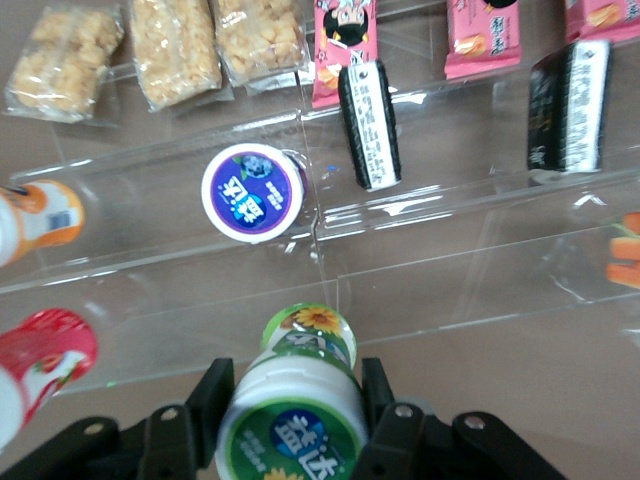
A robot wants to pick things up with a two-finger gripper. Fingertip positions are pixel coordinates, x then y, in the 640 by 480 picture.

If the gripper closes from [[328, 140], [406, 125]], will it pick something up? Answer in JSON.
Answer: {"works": true}

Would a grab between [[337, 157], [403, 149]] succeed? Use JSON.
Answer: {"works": true}

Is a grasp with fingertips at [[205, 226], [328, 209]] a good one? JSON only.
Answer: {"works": true}

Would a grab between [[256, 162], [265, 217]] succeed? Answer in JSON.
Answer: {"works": false, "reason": "too_narrow"}

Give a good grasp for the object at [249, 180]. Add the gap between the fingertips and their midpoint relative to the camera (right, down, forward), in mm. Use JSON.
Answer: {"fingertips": [[244, 129], [279, 248]], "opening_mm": 76, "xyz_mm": [-38, -31, 238]}

